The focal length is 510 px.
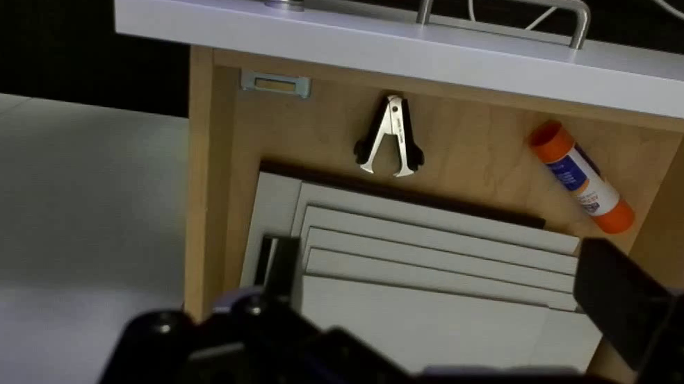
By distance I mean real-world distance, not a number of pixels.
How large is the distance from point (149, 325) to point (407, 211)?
304mm

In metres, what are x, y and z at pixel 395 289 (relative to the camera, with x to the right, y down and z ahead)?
(0.043, 0.079, 0.411)

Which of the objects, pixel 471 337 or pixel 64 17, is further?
pixel 64 17

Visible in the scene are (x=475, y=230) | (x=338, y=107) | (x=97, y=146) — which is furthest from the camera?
(x=97, y=146)

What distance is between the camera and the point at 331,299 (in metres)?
0.412

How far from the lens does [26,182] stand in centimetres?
68.9

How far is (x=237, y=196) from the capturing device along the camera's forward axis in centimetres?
39.6

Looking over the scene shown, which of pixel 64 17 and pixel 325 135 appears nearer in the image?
pixel 325 135

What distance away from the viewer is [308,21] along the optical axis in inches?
9.87

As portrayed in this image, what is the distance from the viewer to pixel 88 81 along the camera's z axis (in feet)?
3.515

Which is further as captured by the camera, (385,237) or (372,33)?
(385,237)

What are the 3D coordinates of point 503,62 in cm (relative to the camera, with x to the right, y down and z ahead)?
(8.1, -6.4, 25.5)

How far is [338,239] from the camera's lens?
39.5cm

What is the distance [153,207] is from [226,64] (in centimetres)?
45.5

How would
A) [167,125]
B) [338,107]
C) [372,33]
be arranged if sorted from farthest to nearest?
1. [167,125]
2. [338,107]
3. [372,33]

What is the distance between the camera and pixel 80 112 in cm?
96.0

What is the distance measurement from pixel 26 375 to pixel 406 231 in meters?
0.327

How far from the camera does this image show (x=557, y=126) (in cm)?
36.9

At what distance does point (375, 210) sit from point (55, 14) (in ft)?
3.082

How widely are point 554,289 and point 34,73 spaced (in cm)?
108.9

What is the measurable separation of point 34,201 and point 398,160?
0.511 m

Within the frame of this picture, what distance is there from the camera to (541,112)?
377mm

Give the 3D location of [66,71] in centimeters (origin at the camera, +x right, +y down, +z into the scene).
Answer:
(-57.2, -25.0, 106.4)
